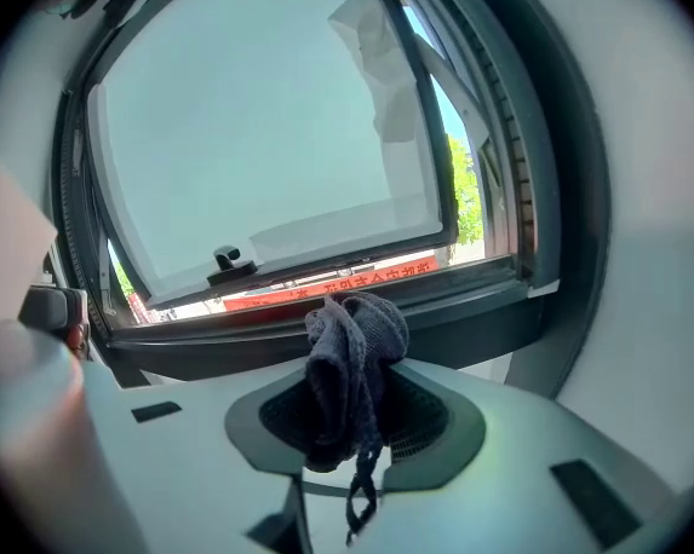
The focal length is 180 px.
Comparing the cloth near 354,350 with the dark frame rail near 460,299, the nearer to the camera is the cloth.
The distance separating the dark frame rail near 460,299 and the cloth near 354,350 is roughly 9.2 centimetres.
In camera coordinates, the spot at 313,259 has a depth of 29.6 centimetres.
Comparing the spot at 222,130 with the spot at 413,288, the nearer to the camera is the spot at 413,288.
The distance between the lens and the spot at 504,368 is 19.6 centimetres.
